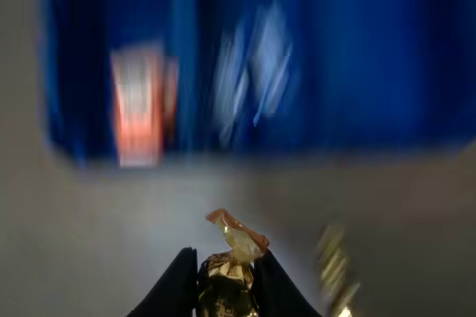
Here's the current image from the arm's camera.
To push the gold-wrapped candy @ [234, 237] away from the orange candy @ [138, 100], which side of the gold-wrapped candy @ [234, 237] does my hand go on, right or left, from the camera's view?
Left
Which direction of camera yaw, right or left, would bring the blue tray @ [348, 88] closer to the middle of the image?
Right
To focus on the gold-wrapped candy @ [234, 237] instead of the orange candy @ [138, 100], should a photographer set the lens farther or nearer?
Nearer
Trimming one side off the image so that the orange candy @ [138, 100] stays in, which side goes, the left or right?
Right
